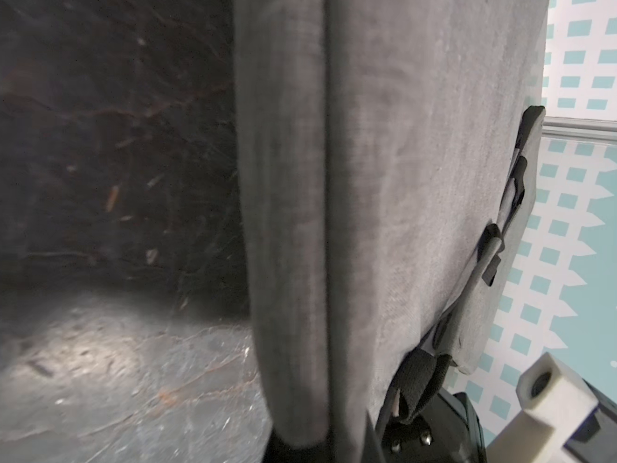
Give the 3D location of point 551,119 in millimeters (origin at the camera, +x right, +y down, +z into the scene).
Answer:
(559, -242, 692)

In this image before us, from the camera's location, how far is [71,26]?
0.073 metres

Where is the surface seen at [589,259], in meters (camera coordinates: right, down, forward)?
(0.554, 0.051, 0.599)

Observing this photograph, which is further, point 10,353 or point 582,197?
point 582,197

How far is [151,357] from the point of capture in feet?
0.371

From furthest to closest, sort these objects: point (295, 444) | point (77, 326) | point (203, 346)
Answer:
point (203, 346)
point (77, 326)
point (295, 444)

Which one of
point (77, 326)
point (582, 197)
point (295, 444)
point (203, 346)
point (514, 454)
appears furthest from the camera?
point (582, 197)

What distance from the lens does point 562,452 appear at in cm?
16.7

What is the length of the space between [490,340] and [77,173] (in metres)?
0.749

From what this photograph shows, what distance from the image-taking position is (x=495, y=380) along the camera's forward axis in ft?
2.037

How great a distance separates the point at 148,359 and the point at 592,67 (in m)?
0.795

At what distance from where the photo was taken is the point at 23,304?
82mm

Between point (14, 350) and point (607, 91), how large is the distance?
34.23 inches

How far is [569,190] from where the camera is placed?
0.653 meters

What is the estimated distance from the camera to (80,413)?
0.330ft

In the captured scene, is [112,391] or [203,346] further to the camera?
[203,346]

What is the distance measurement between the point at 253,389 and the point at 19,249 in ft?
0.384

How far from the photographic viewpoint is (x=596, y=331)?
0.562 m

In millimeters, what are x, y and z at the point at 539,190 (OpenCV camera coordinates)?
(521, -88, 683)

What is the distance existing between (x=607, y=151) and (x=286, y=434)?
0.878 metres

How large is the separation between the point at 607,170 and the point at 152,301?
2.843 ft

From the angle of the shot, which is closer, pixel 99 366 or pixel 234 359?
pixel 99 366

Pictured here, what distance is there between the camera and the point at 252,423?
0.553ft
